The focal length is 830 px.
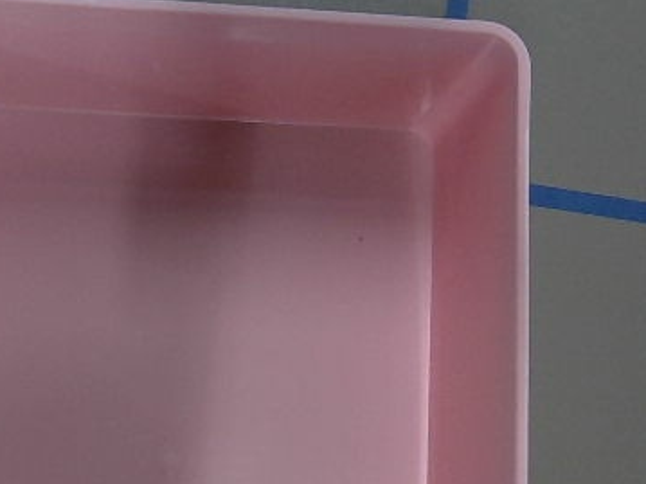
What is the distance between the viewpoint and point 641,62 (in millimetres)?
396

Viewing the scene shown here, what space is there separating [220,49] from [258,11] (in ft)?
0.098

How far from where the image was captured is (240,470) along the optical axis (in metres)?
0.352

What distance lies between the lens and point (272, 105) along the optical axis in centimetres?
35.4

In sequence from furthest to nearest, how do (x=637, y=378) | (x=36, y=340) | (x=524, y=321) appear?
(x=637, y=378) > (x=36, y=340) > (x=524, y=321)

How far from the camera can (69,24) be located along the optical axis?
288mm

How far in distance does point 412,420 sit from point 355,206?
0.098 meters

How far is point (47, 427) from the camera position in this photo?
1.142 ft

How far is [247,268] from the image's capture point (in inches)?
14.32

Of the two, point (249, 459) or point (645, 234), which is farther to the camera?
point (645, 234)

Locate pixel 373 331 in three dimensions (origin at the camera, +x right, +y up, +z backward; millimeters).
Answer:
(22, -40, -365)

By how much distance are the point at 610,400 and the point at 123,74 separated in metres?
0.254

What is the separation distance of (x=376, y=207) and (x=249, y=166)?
6.0cm

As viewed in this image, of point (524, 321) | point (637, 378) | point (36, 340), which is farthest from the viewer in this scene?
point (637, 378)

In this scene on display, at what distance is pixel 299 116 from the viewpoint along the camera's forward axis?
0.367 metres

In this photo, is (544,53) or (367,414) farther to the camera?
(544,53)

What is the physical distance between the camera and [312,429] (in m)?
0.357

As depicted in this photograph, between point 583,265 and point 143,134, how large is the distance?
20.7 centimetres

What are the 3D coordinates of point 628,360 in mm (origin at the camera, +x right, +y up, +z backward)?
(139, -54, -377)

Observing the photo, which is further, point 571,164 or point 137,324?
point 571,164

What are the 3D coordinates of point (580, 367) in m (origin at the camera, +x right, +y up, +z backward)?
(0.116, -0.057, -0.374)

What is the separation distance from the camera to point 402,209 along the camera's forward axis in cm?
37.4
